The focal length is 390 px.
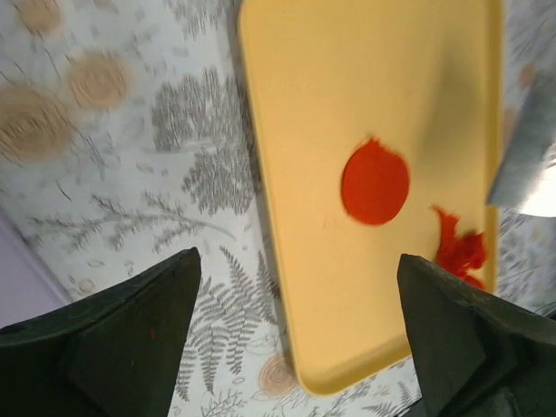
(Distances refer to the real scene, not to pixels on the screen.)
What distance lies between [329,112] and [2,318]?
0.228 metres

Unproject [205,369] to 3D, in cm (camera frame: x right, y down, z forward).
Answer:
(-5.1, 11.4, 27.6)

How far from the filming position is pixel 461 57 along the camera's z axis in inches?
11.98

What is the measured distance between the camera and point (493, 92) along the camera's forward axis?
1.050ft

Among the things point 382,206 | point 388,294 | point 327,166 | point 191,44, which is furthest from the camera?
point 388,294

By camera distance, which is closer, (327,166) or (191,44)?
(191,44)

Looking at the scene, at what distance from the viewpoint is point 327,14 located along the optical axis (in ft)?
0.830

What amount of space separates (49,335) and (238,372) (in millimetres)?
237

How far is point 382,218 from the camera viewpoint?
304 mm

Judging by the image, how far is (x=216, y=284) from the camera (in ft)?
0.872

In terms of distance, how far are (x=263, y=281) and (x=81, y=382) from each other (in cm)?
20.9

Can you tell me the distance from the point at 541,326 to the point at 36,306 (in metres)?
0.240

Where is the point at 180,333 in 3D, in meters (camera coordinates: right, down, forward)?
(-0.031, 0.040, 0.127)

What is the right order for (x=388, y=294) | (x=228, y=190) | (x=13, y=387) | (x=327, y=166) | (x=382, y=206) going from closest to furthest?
(x=13, y=387)
(x=228, y=190)
(x=327, y=166)
(x=382, y=206)
(x=388, y=294)

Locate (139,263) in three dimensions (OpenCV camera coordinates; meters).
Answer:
(-0.084, 0.034, 0.243)

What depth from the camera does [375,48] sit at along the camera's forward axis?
0.272 meters

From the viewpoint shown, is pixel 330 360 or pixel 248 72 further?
pixel 330 360

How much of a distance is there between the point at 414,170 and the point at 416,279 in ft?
0.672

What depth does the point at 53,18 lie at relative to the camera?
0.659 feet

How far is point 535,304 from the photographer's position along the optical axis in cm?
42.9

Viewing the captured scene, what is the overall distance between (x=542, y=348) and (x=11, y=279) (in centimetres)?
24.1

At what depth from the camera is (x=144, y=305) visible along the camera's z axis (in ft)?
0.330
